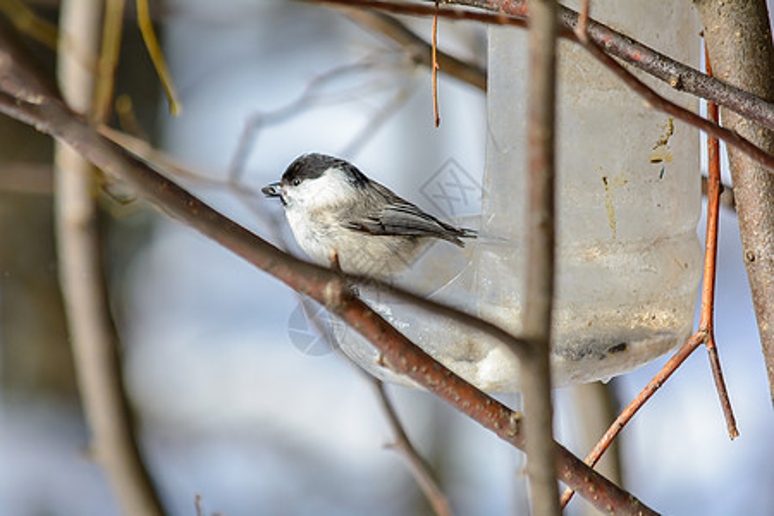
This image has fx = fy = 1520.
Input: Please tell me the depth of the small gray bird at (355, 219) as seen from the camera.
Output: About 0.827 meters
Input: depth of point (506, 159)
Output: About 0.782 meters
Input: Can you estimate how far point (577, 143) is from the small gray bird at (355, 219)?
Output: About 0.132 meters
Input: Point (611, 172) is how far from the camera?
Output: About 0.768 meters
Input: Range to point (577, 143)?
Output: About 0.771 meters
